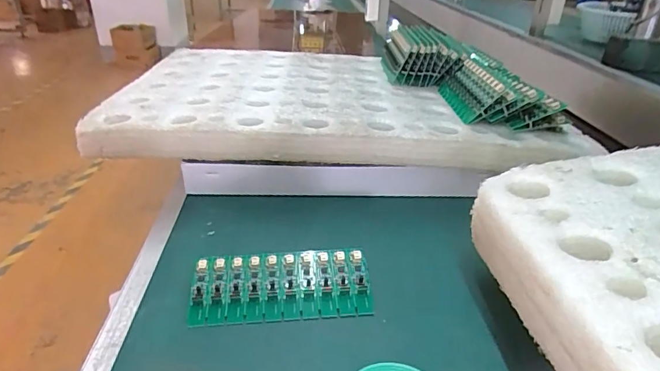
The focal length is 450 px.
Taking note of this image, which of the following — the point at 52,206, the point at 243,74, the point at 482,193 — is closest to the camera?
the point at 482,193

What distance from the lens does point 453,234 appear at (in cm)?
44.1

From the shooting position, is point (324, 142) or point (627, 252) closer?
point (627, 252)

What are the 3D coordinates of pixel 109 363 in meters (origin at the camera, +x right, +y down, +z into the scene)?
(-0.146, 0.117, 0.295)

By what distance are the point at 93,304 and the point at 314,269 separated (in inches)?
55.18

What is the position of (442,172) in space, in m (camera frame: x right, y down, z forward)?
(0.119, -0.014, 0.471)

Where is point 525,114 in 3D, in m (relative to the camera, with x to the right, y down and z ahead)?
(0.211, -0.076, 0.485)

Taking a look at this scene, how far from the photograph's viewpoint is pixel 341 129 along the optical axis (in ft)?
1.49

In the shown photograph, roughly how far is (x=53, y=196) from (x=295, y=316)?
2.07 meters

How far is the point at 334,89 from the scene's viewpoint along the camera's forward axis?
1.896ft

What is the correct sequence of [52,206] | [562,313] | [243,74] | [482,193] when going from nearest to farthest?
[562,313] → [482,193] → [243,74] → [52,206]

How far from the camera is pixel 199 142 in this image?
0.45 meters

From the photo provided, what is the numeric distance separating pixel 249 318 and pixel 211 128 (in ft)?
0.66

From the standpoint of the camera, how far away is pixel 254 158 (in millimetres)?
459

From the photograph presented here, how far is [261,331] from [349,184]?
0.660 feet

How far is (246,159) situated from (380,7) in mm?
778

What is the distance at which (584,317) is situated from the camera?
20.8 centimetres

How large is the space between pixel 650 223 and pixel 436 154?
8.59 inches

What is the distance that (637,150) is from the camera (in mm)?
331

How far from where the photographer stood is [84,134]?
0.45 m

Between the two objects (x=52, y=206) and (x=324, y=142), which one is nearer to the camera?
(x=324, y=142)

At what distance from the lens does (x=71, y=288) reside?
153.3 centimetres

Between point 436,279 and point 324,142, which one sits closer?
point 436,279
